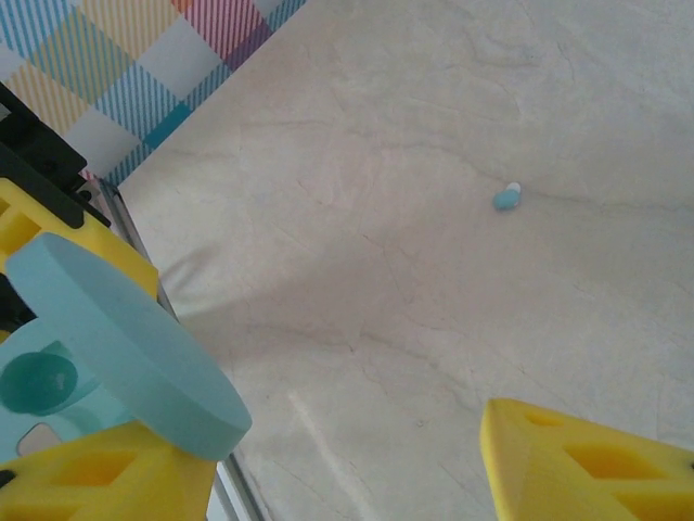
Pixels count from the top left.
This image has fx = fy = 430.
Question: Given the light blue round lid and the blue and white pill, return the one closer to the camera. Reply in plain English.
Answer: Going with the light blue round lid.

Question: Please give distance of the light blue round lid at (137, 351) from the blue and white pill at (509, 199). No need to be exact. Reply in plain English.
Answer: Straight line: 360 mm.

